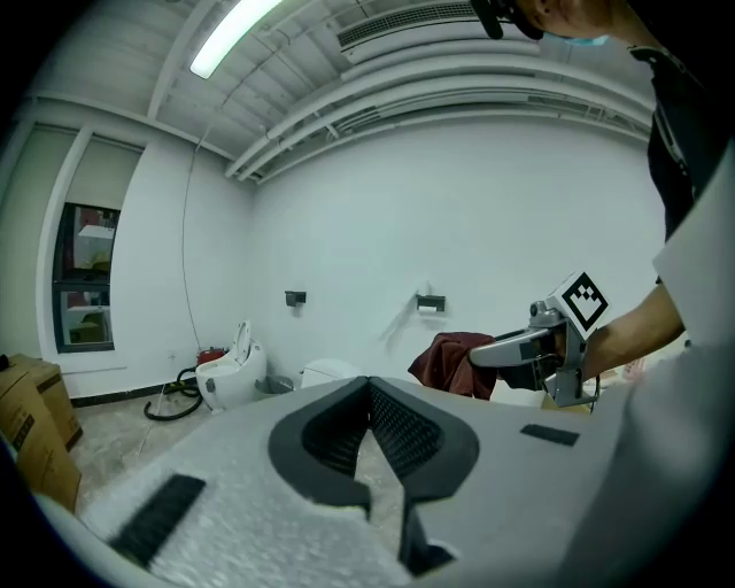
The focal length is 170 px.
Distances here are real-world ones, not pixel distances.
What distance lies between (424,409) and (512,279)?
1.115 m

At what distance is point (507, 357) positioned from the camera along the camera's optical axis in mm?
155

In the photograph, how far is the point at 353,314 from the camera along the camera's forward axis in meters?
1.279

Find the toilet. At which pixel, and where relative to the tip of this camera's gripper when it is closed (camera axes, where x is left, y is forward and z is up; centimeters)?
(334, 370), offset (20.0, 86.2, -40.8)

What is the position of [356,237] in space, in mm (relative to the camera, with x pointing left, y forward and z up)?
(79, 1280, 426)

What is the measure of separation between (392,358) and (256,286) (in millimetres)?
1731

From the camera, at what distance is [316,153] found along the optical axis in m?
1.455

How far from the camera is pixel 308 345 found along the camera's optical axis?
1.480 metres

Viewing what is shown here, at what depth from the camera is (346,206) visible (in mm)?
1333

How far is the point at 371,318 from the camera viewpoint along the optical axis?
3.980ft

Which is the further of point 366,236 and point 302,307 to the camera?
point 302,307

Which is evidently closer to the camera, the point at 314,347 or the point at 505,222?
the point at 505,222

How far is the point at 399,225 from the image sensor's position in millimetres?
1135

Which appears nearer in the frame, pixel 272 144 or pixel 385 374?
pixel 385 374

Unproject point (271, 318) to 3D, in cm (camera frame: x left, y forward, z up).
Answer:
(102.6, 172.0, -27.7)

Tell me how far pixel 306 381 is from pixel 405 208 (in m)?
1.353

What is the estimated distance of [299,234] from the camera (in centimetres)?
156.3

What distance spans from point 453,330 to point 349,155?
1674mm
